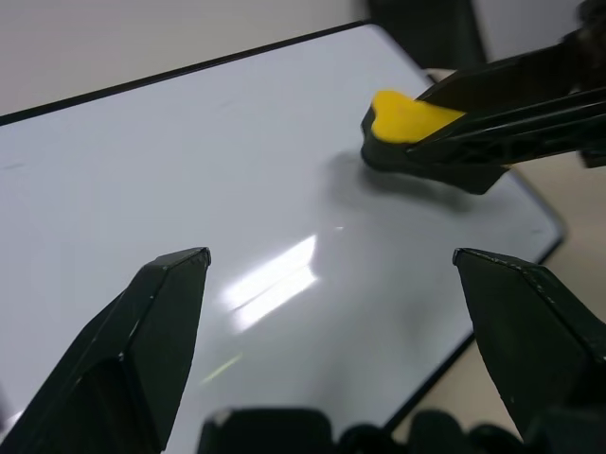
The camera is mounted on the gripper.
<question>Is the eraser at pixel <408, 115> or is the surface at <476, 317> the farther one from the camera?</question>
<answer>the eraser at pixel <408, 115></answer>
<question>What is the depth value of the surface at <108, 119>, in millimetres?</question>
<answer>175 mm</answer>
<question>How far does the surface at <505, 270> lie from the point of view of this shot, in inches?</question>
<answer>3.2 in</answer>
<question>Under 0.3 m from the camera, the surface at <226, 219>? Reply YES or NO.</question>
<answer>YES</answer>
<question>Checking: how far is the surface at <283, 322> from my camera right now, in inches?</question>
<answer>6.2 in</answer>
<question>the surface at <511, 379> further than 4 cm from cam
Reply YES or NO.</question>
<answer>YES</answer>
